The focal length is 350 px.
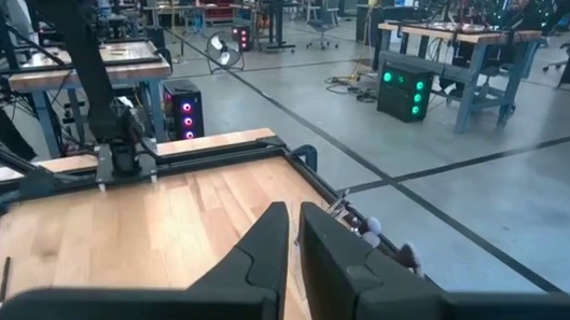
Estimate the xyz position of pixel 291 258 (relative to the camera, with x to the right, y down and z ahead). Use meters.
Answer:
(0.008, 0.149, 0.528)

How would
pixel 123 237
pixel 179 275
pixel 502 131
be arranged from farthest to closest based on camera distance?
pixel 502 131, pixel 123 237, pixel 179 275

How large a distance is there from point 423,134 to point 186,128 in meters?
2.059

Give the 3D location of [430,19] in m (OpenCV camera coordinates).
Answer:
(1.415, -1.374, 3.505)

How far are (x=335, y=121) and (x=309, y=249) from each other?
3.397 m

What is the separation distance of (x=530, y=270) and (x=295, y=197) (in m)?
1.577

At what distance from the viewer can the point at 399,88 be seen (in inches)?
132.85

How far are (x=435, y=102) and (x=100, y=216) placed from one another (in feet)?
12.519

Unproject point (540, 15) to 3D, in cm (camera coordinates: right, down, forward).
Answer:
(228.5, -129.7, 327.9)

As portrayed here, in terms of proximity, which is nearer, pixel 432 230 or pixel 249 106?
pixel 432 230

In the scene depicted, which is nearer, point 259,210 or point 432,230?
point 259,210

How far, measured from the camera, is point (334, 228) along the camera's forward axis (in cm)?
8.5

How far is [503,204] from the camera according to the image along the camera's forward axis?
2.206m

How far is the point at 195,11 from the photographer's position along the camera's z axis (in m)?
5.374

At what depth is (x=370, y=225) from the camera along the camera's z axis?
0.426 m

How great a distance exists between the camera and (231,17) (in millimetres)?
5537

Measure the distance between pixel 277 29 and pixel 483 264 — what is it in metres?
4.801

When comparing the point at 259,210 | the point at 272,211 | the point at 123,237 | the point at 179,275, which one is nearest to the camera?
the point at 272,211

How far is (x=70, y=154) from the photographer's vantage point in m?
1.767

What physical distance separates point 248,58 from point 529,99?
12.207 feet

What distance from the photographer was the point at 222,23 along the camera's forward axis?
554.8cm

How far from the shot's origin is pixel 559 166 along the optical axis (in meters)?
2.679

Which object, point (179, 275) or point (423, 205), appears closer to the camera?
point (179, 275)
